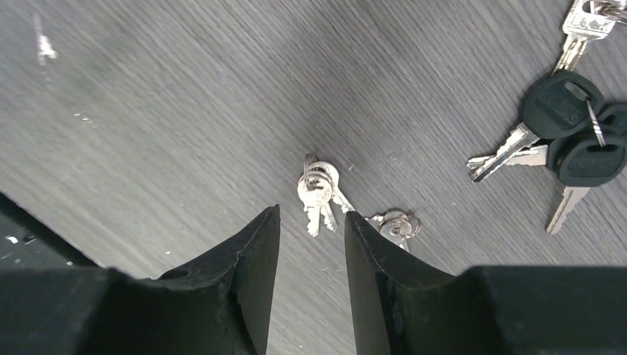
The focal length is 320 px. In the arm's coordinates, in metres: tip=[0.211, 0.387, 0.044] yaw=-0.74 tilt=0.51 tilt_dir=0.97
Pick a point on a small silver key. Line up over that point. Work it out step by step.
Small silver key: at (529, 157)
Going straight down, the gripper lands at: (313, 191)
Offset right in the picture ≈ 0.109 m
Offset up in the picture ≈ 0.022 m
Picture right, in the arm's axes = (cos(yaw), sin(yaw)) = (cos(-0.74), sin(-0.74)) = (0.738, -0.674)
Picture up, in the arm's axes = (-sin(yaw), cos(yaw)) = (0.674, 0.738)
Move = offset right * picture right + offset up * picture up = 0.109 * (0.738, -0.674) + 0.022 * (0.674, 0.738) = (0.095, -0.057) m
New position = tip + move = (0.211, 0.387) + (0.095, -0.057) = (0.306, 0.330) m
Distance to move = sqrt(0.095^2 + (-0.057)^2) = 0.111 m
Lined up before the move (within 0.02 m)? 0.111 >= 0.02, so no
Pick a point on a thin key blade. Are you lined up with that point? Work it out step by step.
Thin key blade: at (573, 192)
Going straight down, the gripper lands at: (313, 191)
Offset right in the picture ≈ 0.132 m
Offset up in the picture ≈ 0.005 m
Picture right, in the arm's axes = (cos(yaw), sin(yaw)) = (cos(-0.74), sin(-0.74)) = (0.738, -0.674)
Picture up, in the arm's axes = (-sin(yaw), cos(yaw)) = (0.674, 0.738)
Move = offset right * picture right + offset up * picture up = 0.132 * (0.738, -0.674) + 0.005 * (0.674, 0.738) = (0.101, -0.085) m
New position = tip + move = (0.211, 0.387) + (0.101, -0.085) = (0.312, 0.302) m
Distance to move = sqrt(0.101^2 + (-0.085)^2) = 0.132 m
Lined up (within 0.02 m)? 0.132 >= 0.02, so no
